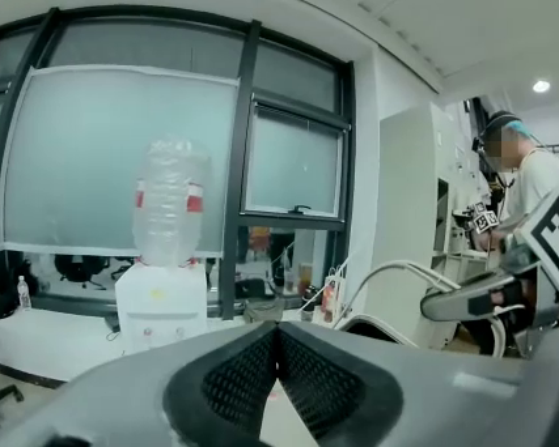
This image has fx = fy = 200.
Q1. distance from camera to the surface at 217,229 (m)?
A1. 1.24 meters

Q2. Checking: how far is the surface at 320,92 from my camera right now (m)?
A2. 1.56 meters

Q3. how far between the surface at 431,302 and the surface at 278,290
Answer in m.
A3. 1.58 meters

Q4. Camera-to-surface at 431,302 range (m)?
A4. 0.17 meters

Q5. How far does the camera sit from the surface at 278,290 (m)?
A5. 1.66 meters

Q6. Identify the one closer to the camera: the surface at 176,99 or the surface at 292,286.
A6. The surface at 176,99

